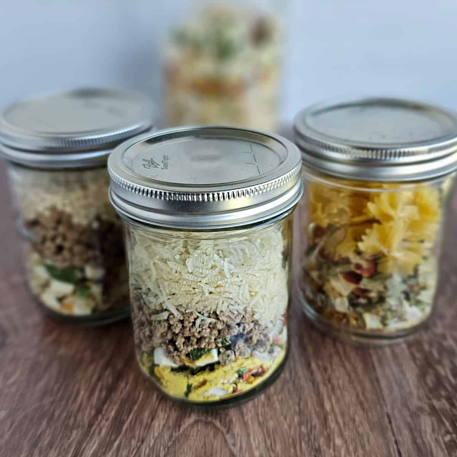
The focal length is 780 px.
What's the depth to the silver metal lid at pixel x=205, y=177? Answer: approximately 36.8 centimetres
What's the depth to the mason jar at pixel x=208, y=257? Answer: approximately 36.8 centimetres
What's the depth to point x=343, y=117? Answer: approximately 45.8 centimetres
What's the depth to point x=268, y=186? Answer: approximately 36.0 centimetres
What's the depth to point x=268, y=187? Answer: approximately 36.0 centimetres
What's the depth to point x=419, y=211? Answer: approximately 41.9 centimetres
